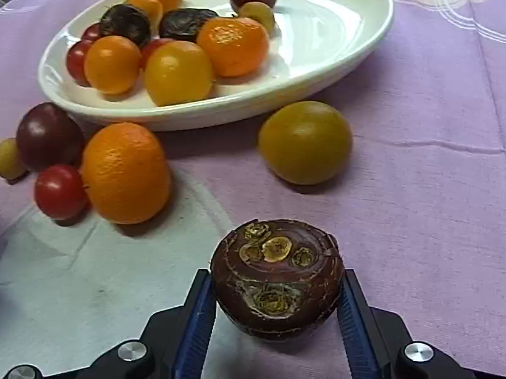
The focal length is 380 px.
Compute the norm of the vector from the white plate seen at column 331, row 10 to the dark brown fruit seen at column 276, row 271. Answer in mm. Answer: 233 mm
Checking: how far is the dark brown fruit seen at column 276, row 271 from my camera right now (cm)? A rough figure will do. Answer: 11 cm
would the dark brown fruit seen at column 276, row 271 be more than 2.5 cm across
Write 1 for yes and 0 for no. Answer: 1
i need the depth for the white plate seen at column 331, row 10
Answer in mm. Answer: 272 mm
